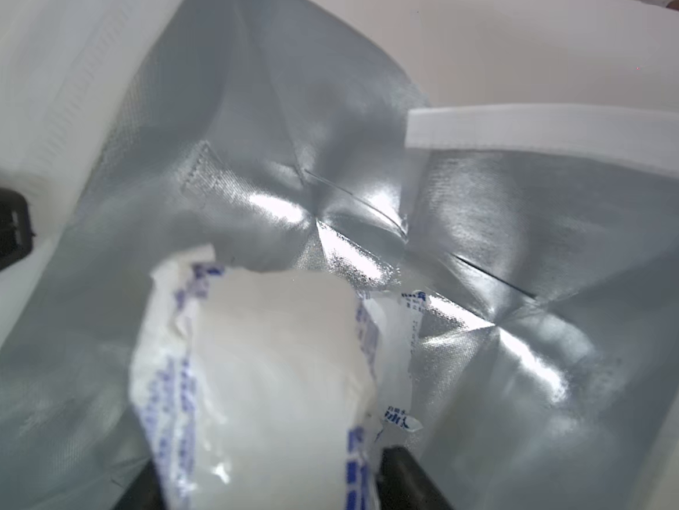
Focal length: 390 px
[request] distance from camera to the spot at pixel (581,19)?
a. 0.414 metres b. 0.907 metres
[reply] a
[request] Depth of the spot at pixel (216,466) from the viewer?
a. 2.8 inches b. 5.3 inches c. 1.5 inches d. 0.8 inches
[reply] a
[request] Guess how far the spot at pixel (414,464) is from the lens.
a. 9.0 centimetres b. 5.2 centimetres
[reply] a
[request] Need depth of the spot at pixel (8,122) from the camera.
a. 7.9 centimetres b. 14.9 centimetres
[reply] a
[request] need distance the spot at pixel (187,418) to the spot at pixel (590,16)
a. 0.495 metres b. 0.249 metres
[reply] a
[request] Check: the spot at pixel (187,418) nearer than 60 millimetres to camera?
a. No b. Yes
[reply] a
